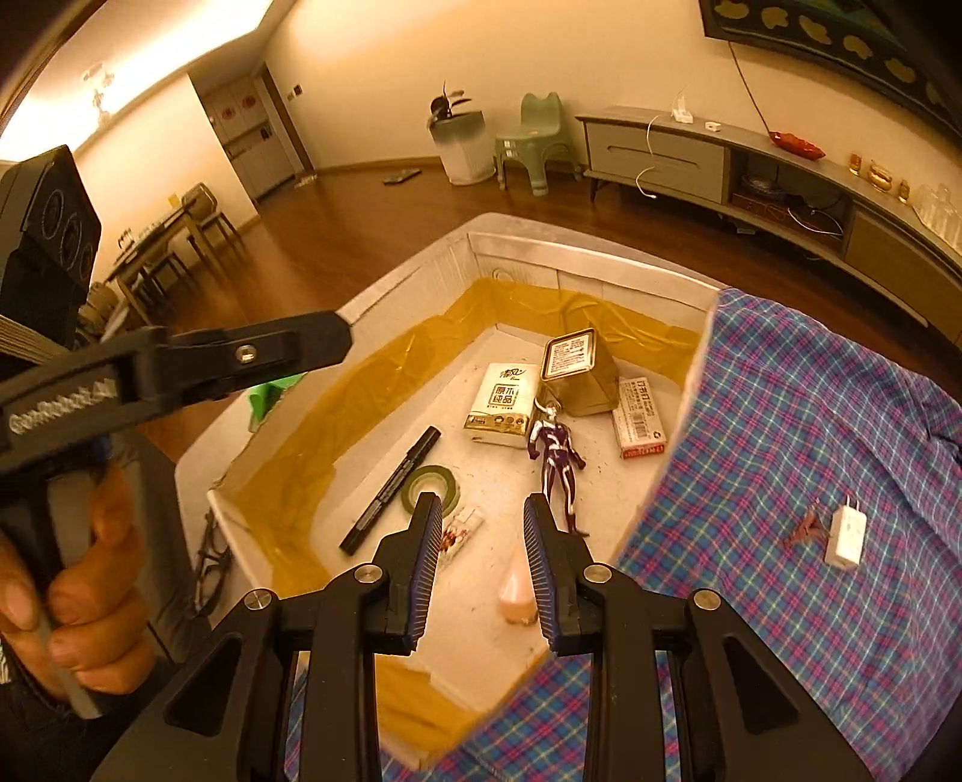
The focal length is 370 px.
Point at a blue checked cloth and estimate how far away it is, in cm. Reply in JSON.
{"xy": [781, 421], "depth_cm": 25.0}
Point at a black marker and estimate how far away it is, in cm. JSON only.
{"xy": [391, 488], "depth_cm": 29.7}
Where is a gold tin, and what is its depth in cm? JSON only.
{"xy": [576, 373], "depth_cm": 26.2}
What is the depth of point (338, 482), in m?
0.302
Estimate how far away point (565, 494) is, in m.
0.259
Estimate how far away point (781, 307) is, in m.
0.294
